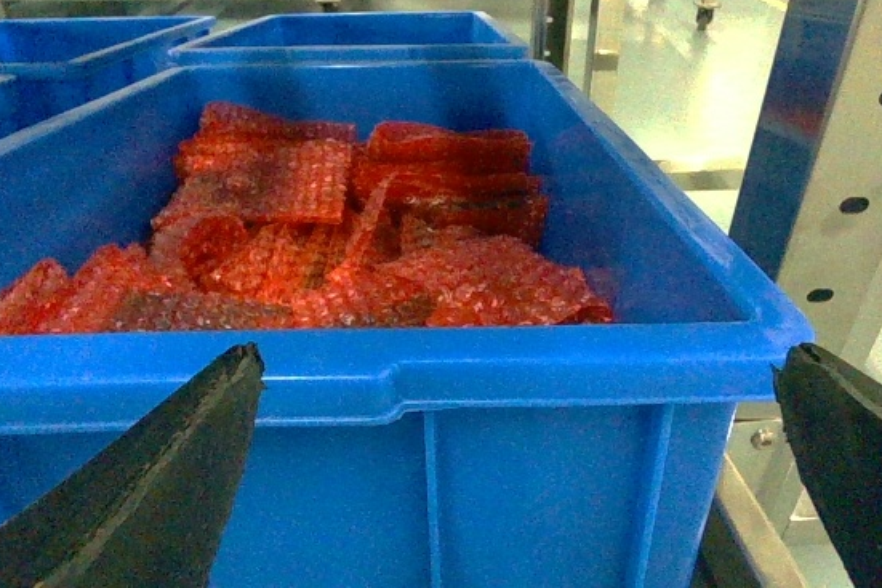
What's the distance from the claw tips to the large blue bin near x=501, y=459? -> Roughly 10.0 cm
